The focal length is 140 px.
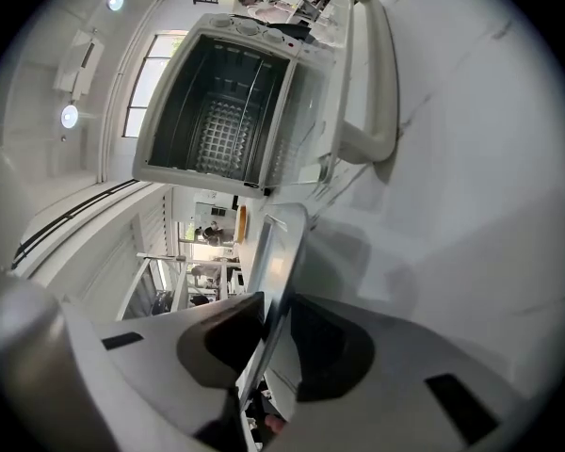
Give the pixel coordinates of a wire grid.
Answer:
(224, 133)

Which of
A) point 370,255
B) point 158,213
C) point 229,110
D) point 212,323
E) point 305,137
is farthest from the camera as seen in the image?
point 158,213

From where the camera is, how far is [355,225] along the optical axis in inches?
4.21

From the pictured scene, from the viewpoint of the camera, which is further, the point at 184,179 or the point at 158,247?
the point at 158,247

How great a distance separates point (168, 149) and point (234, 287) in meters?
2.437

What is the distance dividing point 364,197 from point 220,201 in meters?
4.204

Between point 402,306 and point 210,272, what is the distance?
2.786 m

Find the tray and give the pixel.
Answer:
(281, 265)

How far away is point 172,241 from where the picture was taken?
12.881 ft

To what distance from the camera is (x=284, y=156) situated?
9.93 inches

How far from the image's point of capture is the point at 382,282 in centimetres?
7.9

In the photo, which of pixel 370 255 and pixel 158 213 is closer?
pixel 370 255

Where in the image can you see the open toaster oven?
(171, 152)

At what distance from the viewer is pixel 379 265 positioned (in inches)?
3.27

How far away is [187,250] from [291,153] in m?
5.234

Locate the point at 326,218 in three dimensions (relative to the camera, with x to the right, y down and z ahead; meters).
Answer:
(0.044, -0.007, 0.139)

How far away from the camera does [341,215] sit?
12.2 centimetres

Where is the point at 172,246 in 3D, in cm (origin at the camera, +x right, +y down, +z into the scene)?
(-361.1, 66.4, 398.1)

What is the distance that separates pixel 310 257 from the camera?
153 millimetres

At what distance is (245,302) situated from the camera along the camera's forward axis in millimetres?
82
